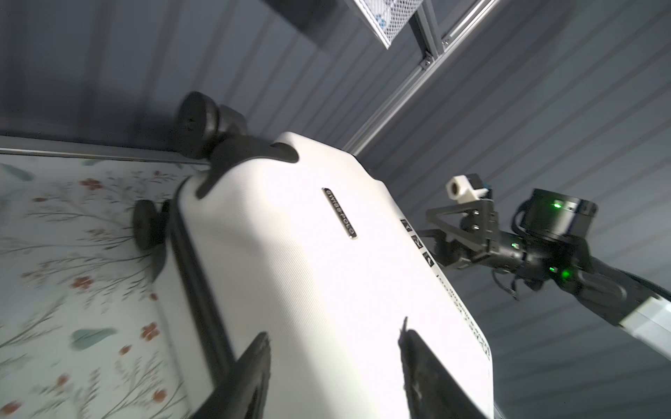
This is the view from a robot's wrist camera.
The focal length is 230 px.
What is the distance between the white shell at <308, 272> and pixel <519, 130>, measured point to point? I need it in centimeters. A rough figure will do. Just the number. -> 68
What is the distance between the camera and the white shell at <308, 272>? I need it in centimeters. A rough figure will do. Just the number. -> 17
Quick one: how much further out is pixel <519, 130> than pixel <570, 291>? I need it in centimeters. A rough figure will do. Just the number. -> 27
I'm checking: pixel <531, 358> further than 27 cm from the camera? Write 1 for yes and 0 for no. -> 1
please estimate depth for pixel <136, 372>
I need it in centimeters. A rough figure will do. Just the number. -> 23
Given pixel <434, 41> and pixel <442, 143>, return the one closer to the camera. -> pixel <434, 41>
